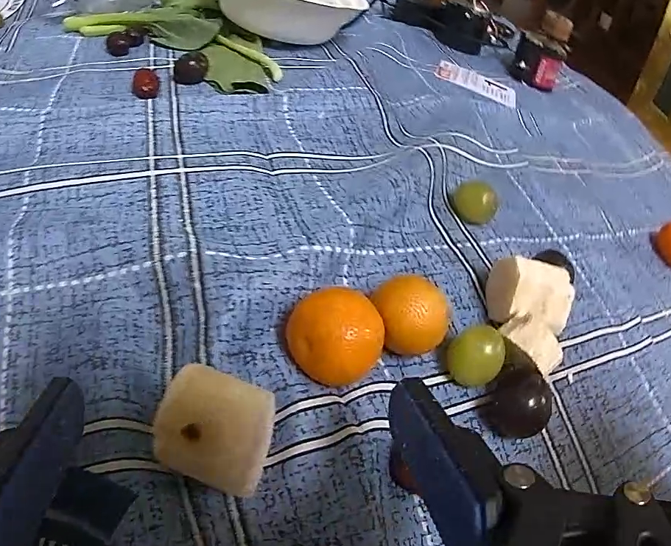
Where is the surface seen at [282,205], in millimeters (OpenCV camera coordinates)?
(-26, -34, 222)

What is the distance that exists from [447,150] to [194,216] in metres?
0.180

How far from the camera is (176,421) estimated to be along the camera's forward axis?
0.112 m

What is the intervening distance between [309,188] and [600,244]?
0.207 meters

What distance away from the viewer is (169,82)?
28.8 centimetres

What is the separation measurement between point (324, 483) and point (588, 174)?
336mm

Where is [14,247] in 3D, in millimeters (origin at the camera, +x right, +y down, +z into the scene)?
(-144, -11, 168)

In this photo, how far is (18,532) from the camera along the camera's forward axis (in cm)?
6.0

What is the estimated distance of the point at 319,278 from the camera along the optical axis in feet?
0.632

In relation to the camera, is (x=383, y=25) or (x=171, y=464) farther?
(x=383, y=25)

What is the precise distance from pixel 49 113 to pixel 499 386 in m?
0.296

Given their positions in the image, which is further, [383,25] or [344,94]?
[383,25]

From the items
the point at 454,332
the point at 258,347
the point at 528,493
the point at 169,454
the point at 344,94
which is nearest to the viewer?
the point at 528,493

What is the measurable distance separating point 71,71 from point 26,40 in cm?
10.9

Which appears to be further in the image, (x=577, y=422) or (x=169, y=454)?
(x=577, y=422)

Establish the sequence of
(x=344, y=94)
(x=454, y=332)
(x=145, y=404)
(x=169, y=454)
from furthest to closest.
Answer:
(x=344, y=94), (x=454, y=332), (x=145, y=404), (x=169, y=454)

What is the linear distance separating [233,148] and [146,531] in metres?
0.202

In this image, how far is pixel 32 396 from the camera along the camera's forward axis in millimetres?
132

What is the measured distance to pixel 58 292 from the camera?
0.532 feet

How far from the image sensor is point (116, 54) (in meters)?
0.308

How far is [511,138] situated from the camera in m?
0.340

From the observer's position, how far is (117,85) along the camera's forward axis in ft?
0.900

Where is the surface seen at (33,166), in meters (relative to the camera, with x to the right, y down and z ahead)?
(-0.163, -0.059, 0.203)
